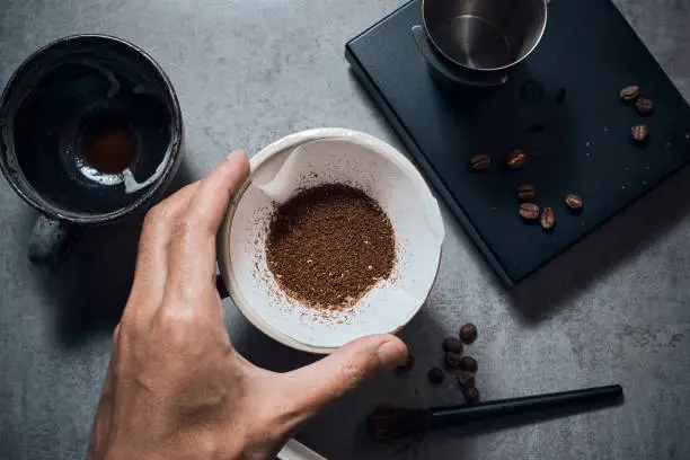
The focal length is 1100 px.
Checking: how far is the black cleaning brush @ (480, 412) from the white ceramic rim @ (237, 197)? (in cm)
19
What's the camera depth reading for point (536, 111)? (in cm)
63
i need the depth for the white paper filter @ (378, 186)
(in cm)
59
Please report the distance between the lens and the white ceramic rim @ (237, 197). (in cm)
56
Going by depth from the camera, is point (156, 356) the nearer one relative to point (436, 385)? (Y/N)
Y
